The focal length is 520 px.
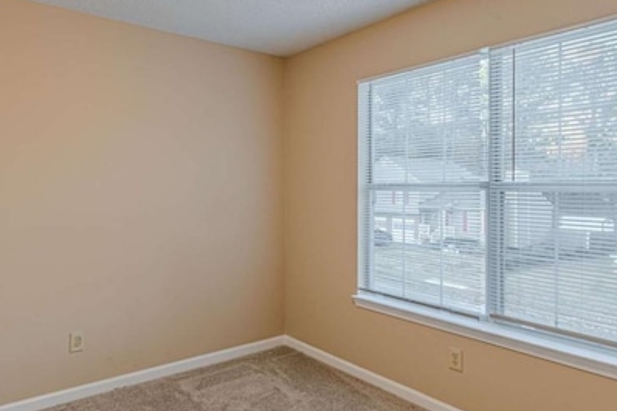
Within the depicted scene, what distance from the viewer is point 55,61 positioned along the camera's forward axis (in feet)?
9.44

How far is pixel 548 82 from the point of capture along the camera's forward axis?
8.31 feet

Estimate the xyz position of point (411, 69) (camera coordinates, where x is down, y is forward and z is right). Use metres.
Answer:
(-0.81, 3.09, 0.60)

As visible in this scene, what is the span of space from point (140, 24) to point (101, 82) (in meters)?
0.46

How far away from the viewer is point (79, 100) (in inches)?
117

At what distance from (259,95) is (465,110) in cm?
162

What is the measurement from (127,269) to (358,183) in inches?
62.8

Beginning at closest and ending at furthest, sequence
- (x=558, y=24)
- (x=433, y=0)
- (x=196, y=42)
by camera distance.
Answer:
(x=558, y=24) < (x=433, y=0) < (x=196, y=42)

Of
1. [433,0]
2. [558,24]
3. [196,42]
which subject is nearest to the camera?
[558,24]

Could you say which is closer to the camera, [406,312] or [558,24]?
[558,24]

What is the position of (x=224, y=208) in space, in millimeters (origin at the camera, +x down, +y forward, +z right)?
(21, 3688, -615)

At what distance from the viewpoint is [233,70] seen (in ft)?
12.2

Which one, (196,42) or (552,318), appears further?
(196,42)

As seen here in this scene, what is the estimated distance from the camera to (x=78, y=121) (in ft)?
9.75

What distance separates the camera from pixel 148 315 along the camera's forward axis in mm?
3320

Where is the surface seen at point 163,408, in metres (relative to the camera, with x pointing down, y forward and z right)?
(1.17, 2.93, -0.84)

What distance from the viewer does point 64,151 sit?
293cm

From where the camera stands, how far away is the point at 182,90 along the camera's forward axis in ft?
11.2

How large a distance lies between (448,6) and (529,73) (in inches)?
24.5

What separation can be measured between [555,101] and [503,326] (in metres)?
1.15

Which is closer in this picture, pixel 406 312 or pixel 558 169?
pixel 558 169

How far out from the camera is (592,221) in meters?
2.41

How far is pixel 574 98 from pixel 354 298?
5.80 ft
